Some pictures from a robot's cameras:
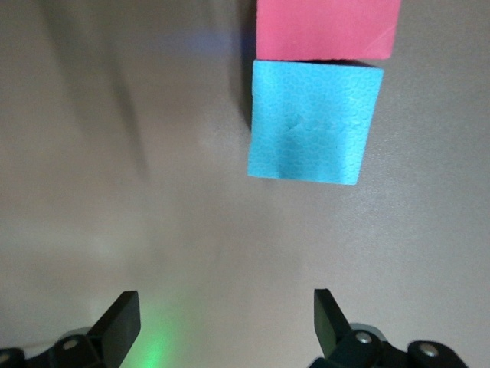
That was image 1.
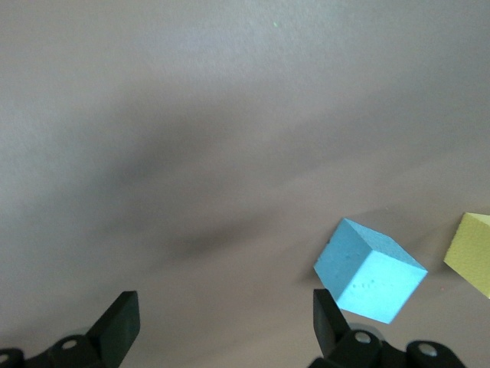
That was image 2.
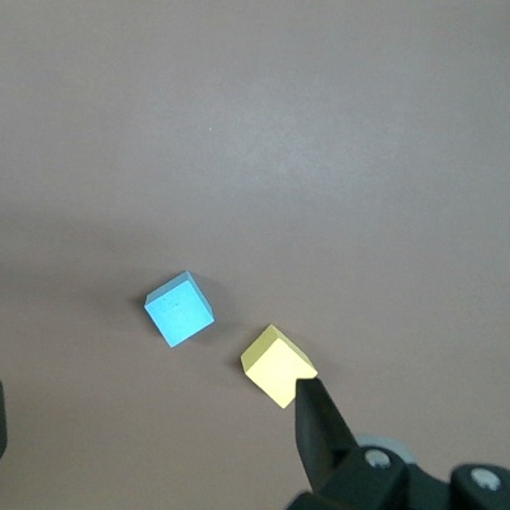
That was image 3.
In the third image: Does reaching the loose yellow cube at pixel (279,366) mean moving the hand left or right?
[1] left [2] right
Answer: 2
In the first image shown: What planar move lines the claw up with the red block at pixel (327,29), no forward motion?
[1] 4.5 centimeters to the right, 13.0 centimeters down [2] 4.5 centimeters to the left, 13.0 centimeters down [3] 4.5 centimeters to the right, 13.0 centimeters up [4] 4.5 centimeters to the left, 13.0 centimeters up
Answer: 3
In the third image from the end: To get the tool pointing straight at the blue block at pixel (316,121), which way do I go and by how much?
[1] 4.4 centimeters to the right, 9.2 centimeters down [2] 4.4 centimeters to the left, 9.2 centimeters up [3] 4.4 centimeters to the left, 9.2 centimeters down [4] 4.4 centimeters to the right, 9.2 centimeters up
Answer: 4
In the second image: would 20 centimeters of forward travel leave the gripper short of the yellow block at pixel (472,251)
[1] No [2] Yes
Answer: 1
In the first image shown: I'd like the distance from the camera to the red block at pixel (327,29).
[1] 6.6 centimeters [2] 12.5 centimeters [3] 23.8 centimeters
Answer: 2
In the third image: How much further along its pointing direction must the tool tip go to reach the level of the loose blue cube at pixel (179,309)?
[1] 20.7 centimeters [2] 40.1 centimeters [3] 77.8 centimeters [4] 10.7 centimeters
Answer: 2
